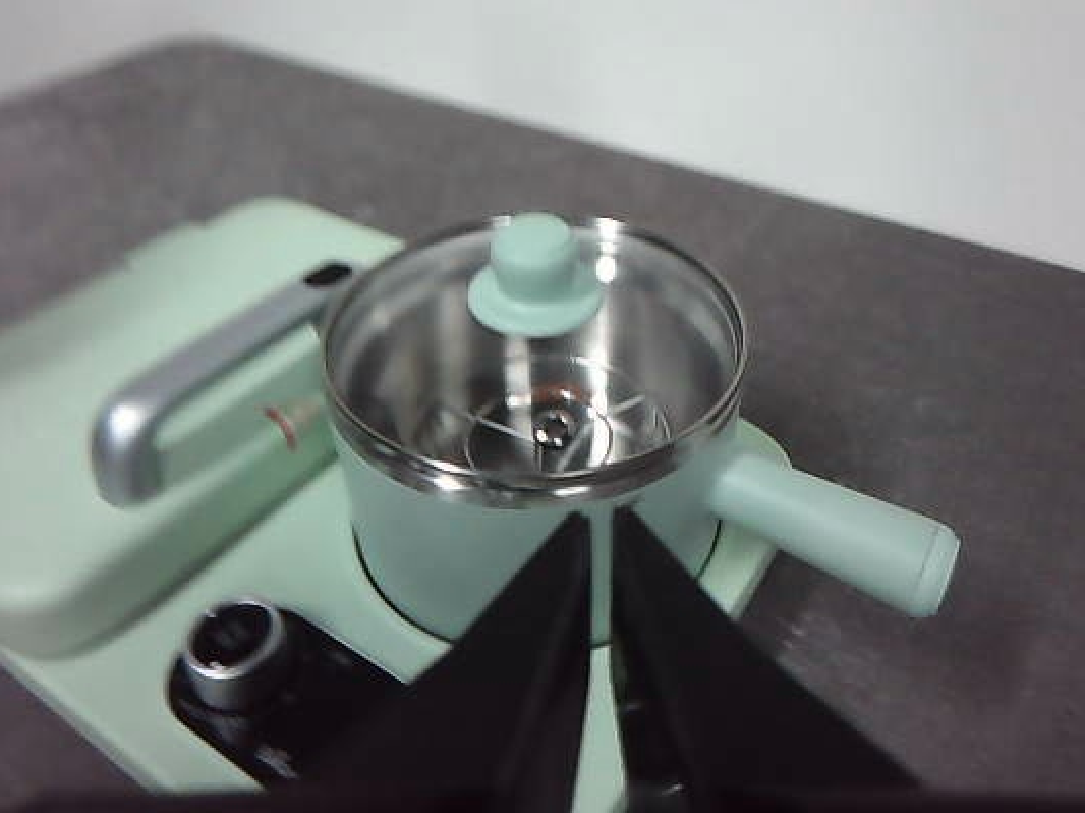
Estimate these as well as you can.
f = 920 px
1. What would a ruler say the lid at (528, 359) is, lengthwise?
15.7 cm
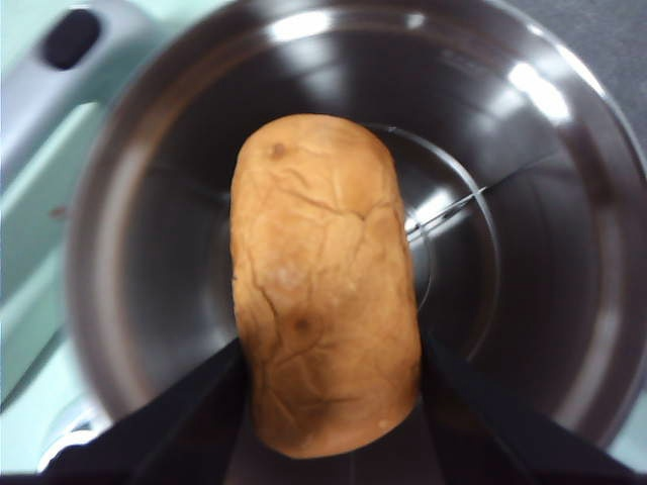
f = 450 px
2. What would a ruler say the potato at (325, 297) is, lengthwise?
7.9 cm
